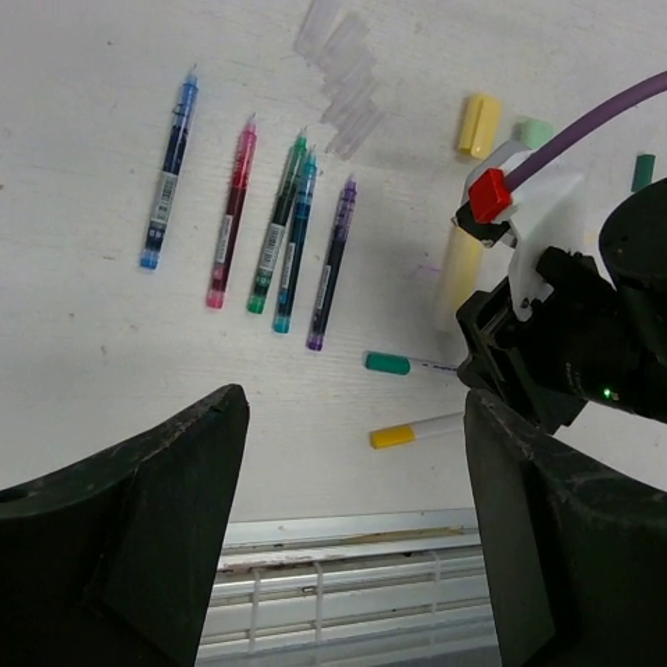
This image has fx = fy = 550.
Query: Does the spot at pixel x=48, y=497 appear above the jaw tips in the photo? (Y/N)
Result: N
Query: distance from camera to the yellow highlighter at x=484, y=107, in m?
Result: 0.374m
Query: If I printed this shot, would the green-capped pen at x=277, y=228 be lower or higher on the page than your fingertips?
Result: Higher
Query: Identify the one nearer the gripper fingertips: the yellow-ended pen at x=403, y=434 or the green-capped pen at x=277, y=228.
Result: The green-capped pen
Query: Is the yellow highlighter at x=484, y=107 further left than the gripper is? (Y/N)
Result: N
